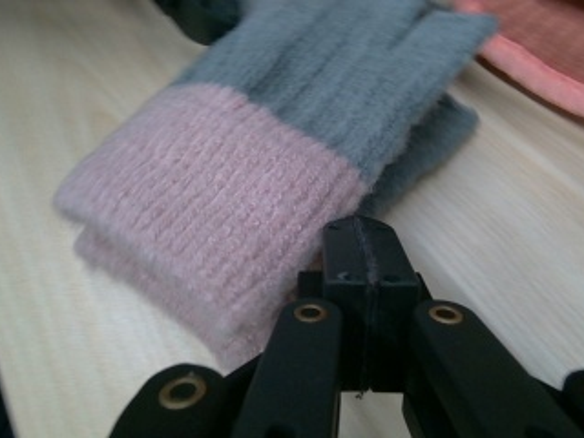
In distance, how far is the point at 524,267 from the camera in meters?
0.12

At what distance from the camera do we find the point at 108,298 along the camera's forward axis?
0.14 m

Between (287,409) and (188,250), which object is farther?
(188,250)

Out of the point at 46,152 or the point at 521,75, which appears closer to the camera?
the point at 521,75

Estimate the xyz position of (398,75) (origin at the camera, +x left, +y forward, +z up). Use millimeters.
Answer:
(-31, 111, 41)

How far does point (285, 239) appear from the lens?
8.7 centimetres

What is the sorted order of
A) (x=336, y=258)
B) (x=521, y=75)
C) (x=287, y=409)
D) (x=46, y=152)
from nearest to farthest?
(x=287, y=409), (x=336, y=258), (x=521, y=75), (x=46, y=152)

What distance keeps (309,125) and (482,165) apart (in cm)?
7.0

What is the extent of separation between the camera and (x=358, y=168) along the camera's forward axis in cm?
9.4

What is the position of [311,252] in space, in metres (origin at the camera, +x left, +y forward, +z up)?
(-0.004, 0.089, -0.008)

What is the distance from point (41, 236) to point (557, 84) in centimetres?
19.6

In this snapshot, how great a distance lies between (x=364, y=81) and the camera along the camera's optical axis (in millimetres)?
112

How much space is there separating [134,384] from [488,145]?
143 millimetres

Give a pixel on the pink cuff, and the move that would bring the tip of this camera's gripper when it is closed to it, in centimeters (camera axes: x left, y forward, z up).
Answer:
[210,210], offset (3.7, -0.4, 0.9)

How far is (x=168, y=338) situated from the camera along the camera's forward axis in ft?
0.43

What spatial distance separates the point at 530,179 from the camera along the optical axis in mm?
128

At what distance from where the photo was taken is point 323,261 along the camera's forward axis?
8.0 centimetres

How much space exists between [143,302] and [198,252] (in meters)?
0.06
